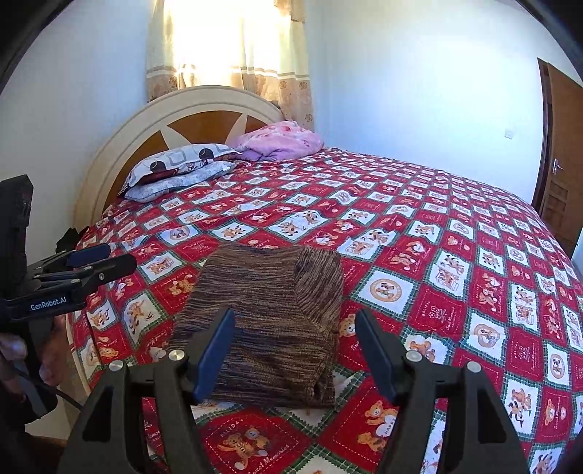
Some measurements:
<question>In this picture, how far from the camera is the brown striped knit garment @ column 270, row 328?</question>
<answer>Maybe 0.244 m.</answer>
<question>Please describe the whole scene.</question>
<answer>A room with pale walls is mostly filled by a surface covered in a red cloth with a repeating pattern of squares and teddy bears. A dark brown piece of fabric lies on it, with pillows near a curved wooden headboard at the back. Dark gripper fingers with blue tips reach in from the bottom, and a person's hand and another black device are at the left.</answer>
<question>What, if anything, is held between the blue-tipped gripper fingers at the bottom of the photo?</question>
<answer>Nothing appears to be held.</answer>
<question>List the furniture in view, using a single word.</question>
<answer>Bed</answer>
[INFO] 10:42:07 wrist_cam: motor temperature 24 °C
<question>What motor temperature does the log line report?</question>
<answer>24 °C</answer>
